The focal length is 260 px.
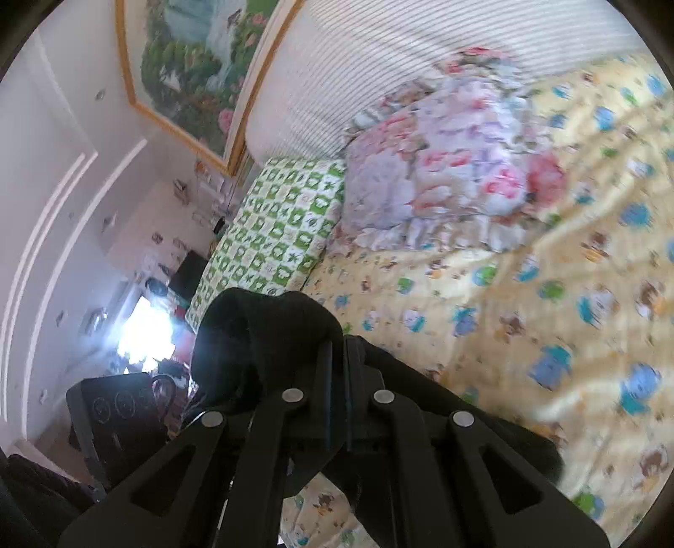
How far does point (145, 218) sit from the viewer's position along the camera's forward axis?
236.9 centimetres

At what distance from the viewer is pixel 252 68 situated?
65.5cm

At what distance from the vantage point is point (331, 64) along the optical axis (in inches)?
14.52

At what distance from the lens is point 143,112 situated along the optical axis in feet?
3.786

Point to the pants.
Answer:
(270, 333)

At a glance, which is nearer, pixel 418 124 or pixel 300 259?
pixel 418 124

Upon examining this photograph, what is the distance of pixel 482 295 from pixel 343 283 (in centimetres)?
26.3

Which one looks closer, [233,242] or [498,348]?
[498,348]

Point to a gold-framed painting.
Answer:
[190,68]

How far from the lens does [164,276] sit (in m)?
2.617

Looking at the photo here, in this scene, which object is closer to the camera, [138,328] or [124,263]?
[124,263]

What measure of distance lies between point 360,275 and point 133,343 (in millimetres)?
4414

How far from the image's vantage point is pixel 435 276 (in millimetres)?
284

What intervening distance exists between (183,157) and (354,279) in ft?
6.912

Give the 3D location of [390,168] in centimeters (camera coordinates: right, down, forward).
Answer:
(8.5, -16.7, 36.3)

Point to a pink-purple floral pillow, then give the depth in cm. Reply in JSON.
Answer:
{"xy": [447, 177], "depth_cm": 28.2}

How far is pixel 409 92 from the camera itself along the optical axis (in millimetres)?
351

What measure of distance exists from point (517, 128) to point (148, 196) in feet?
10.737

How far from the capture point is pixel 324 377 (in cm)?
8.9

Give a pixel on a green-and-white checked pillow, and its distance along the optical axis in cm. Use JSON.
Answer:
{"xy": [278, 236], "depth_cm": 60.3}

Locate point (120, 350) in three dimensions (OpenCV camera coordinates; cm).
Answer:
(-347.5, 116.5, 302.1)
